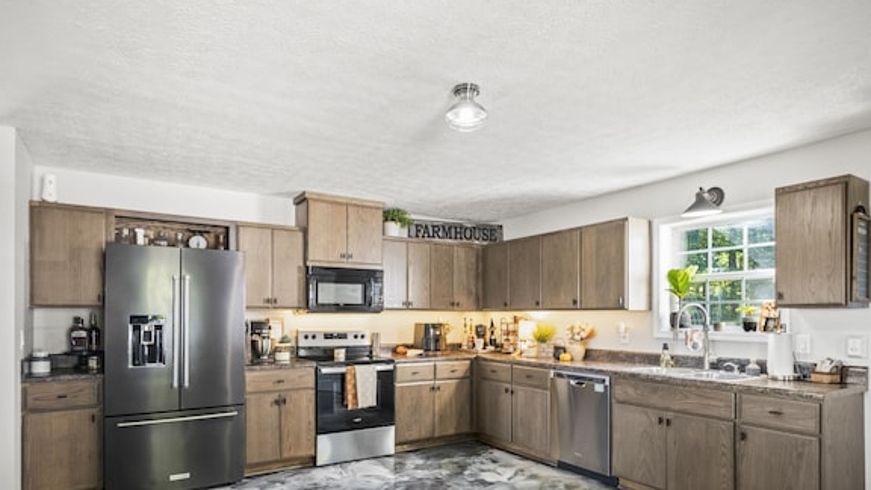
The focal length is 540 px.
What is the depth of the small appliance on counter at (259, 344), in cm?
482.0
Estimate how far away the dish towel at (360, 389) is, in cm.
477.3
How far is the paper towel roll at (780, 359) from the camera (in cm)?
349.0
